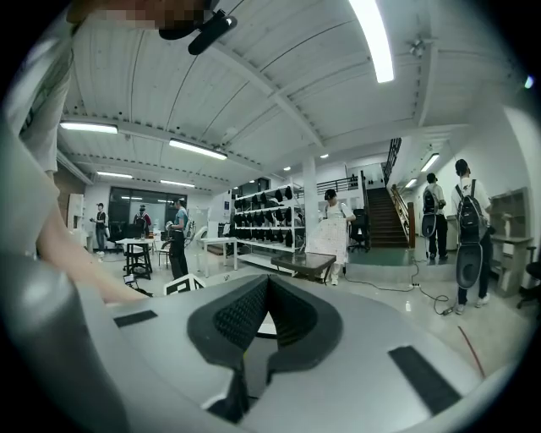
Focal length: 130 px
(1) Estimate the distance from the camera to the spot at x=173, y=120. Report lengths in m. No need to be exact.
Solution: 1.6
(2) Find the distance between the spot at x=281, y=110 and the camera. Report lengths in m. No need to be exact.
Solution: 1.7
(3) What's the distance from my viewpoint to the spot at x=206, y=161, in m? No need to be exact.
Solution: 3.2
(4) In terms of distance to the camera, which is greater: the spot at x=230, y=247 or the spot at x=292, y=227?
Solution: spot at x=230, y=247
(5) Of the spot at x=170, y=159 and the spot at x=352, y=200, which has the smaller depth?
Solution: spot at x=170, y=159
